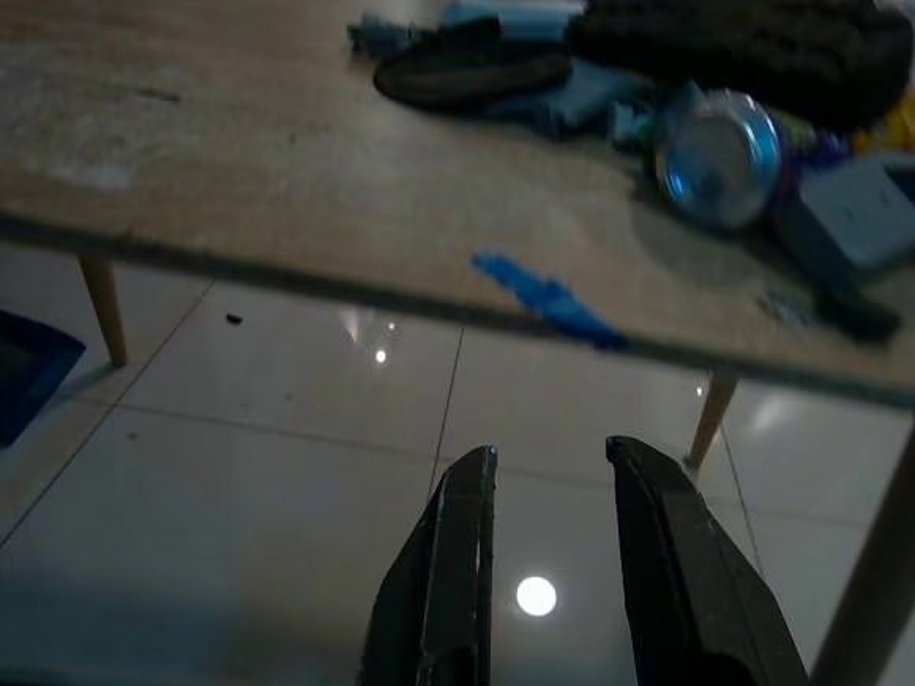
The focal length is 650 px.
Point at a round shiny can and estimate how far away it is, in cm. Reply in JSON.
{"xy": [717, 145], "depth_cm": 32.3}
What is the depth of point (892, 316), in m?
0.277
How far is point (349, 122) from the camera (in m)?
0.346
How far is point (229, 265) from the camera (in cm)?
23.5
